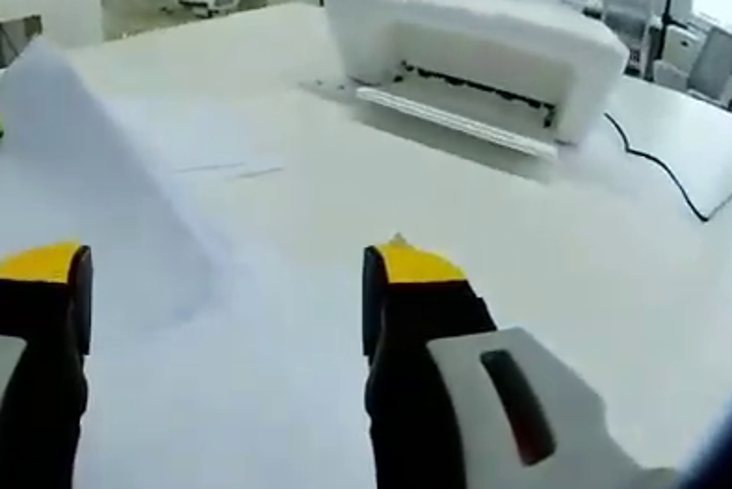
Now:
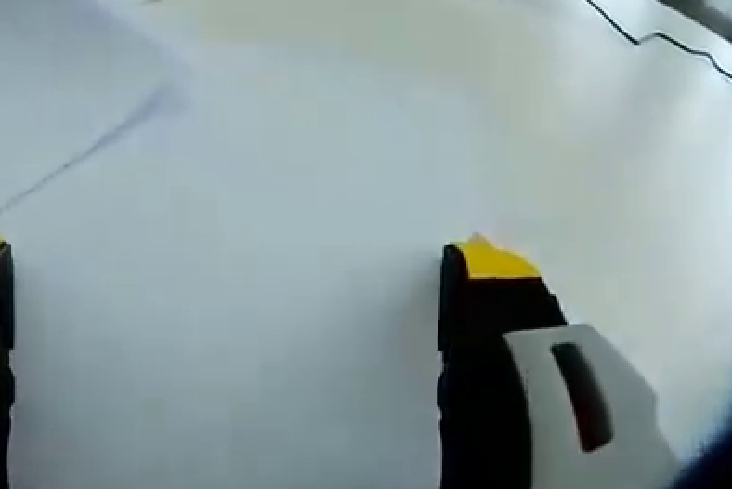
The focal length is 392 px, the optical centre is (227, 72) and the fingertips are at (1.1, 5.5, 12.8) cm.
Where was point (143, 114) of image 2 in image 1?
[201, 313]
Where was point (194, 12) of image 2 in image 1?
[272, 199]
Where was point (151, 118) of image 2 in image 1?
[201, 316]
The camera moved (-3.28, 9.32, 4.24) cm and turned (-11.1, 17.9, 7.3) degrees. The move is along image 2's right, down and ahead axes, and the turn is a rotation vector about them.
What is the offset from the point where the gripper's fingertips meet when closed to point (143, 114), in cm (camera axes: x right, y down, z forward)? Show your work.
Match in image 1: (201, 313)
Lens distortion: too large to triangulate
Depth by eye ≈ 18.4 cm
Right of the camera = (x - centre x) × depth / focal length = (143 - 227) × 18.4 / 392 = -3.9 cm
Down from the camera = (y - centre y) × depth / focal length = (114 - 72) × 18.4 / 392 = 2.0 cm
Offset = (right, down, depth) - fingertips = (-3.9, 2.0, 18.4) - (1.1, 5.5, 12.8) = (-5.0, -3.5, 5.6) cm
Between the fingers? no
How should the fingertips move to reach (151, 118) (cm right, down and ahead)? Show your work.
Match in image 1: (201, 316)
Lens distortion: too large to triangulate
Depth by eye ≈ 18.1 cm
Right of the camera = (x - centre x) × depth / focal length = (151 - 227) × 18.1 / 392 = -3.5 cm
Down from the camera = (y - centre y) × depth / focal length = (118 - 72) × 18.1 / 392 = 2.1 cm
Offset = (right, down, depth) - fingertips = (-3.5, 2.1, 18.1) - (1.1, 5.5, 12.8) = (-4.6, -3.4, 5.3) cm
Between the fingers? no
